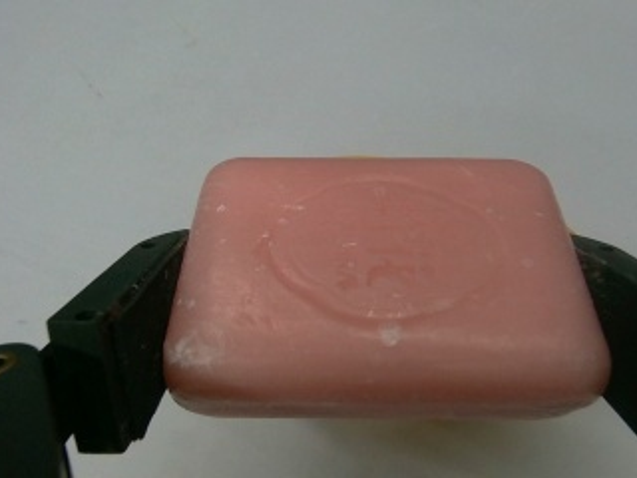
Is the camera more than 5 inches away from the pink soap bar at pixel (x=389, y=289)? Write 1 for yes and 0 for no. 0
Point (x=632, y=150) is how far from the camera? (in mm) Around 209 millimeters
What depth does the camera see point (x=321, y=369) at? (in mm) Around 68 millimeters
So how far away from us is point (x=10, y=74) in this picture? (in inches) Around 12.4 inches
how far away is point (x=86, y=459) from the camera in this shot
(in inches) Around 7.0 inches
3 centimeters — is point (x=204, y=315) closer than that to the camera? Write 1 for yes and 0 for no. 0
